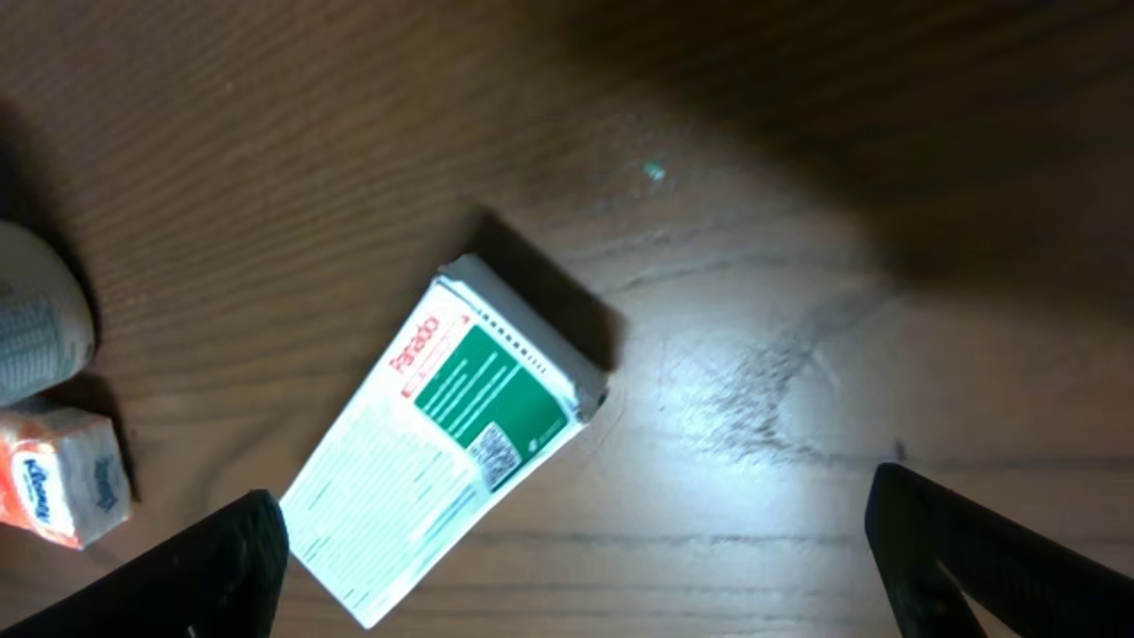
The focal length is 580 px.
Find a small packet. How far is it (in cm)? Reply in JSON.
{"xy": [64, 486], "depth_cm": 22.1}
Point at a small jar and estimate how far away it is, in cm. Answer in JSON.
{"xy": [45, 312], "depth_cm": 20.2}
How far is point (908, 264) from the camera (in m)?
0.125
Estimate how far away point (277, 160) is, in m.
0.169
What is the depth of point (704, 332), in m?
0.145
